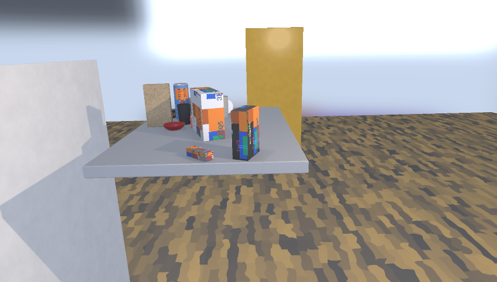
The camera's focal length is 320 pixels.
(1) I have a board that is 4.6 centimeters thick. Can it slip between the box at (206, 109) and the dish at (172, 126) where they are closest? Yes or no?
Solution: no
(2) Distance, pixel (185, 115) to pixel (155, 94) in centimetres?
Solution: 11.9
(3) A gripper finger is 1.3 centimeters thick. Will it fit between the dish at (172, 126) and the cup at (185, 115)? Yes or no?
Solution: yes
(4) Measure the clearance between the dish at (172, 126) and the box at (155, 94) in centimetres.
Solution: 0.9
